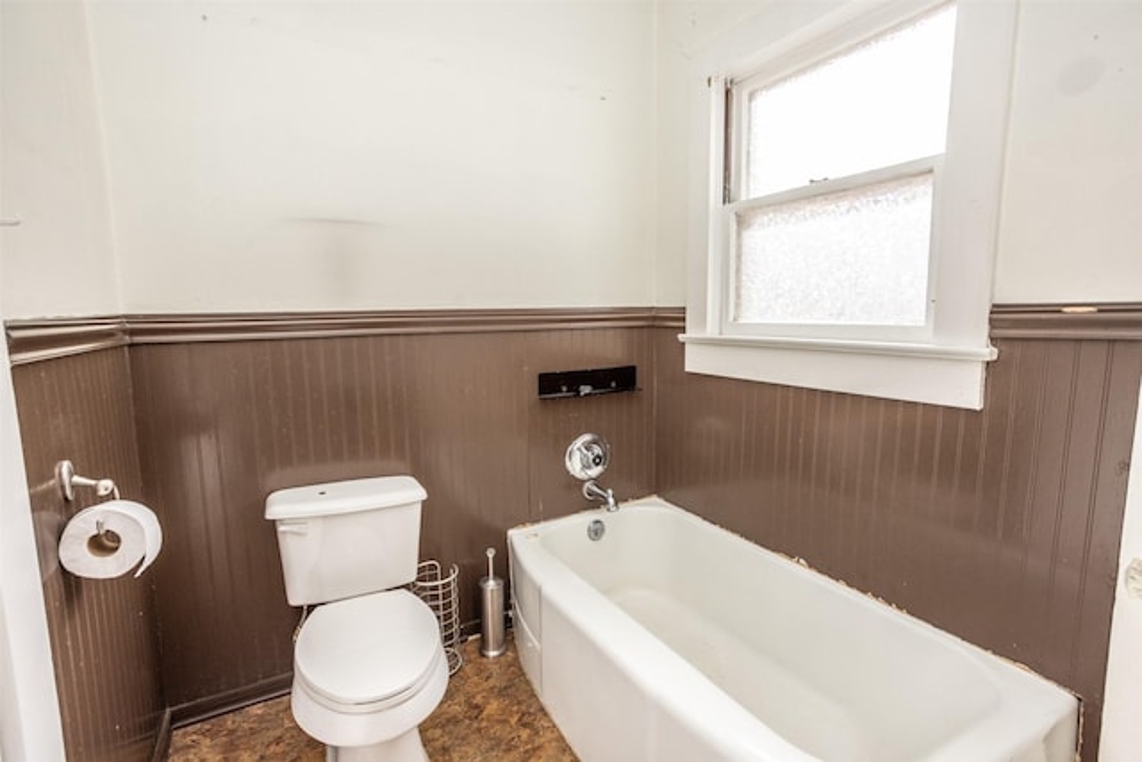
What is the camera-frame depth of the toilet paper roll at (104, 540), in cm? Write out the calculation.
Edge pixels: (59, 540), (163, 539)
Physical span across the view ≈ 19.2 cm
Span in the image = sqrt((163 - 59)^2 + (540 - 539)^2) = 104 px
Focal length ≈ 530 px
Distance = focal length * physical span / span in the image = 530 * 19.2 / 104 = 97.8 cm
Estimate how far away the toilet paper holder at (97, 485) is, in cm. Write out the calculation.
Edge pixels: (57, 484), (114, 480)
Physical span across the view ≈ 10.7 cm
Span in the image = sqrt((114 - 57)^2 + (484 - 480)^2) = 57 px
Distance = focal length * physical span / span in the image = 530 * 10.7 / 57 = 99.5 cm
